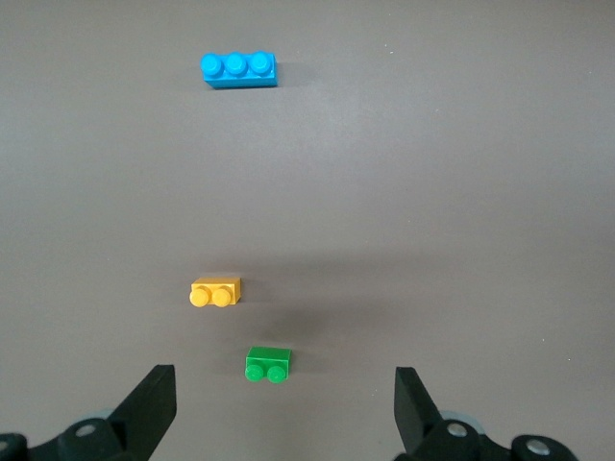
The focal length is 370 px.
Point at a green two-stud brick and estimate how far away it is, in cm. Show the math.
Pixel: (268, 365)
Opposite edges: (245, 363), (289, 367)
Size in the image = sqrt((289 - 245)**2 + (367 - 363)**2) = 44 px
True size ~ 6.4 cm
Depth = focal length * true size / size in the image = 370 * 6.4 / 44 = 53.8 cm
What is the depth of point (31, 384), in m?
0.60
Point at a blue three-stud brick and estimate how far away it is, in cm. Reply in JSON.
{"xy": [238, 69], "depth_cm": 47.3}
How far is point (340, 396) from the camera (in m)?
0.59
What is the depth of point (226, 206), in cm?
54.9
